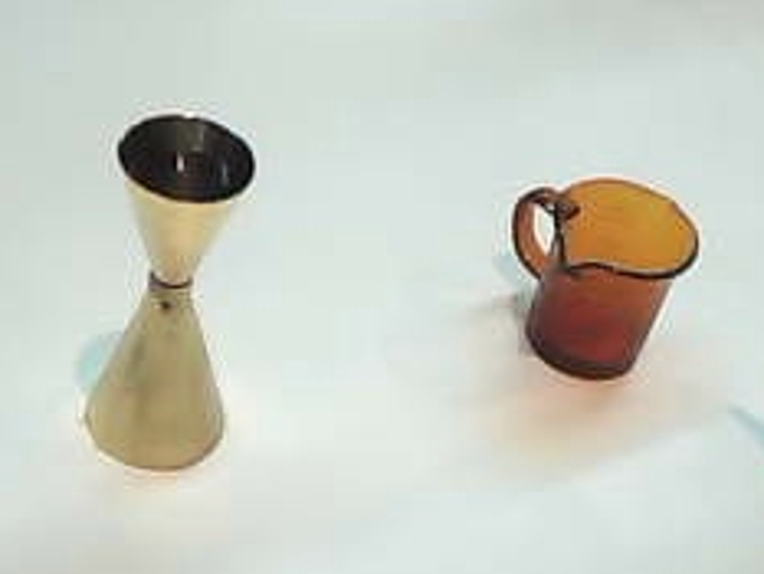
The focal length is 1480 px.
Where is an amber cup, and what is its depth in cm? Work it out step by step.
Location: (614, 257)
Opposite edges: (596, 182), (625, 373)
Apparent size = √((625 − 596)² + (373 − 182)²) = 193 px
Physical size ≈ 7.9 cm
Distance from the camera = focal length × physical size / apparent size = 1480 × 7.9 / 193 = 60.6 cm
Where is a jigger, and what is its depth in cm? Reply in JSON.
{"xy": [155, 411], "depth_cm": 53.2}
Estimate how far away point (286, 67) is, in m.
0.720
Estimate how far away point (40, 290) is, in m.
0.593
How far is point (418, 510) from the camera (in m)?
0.551
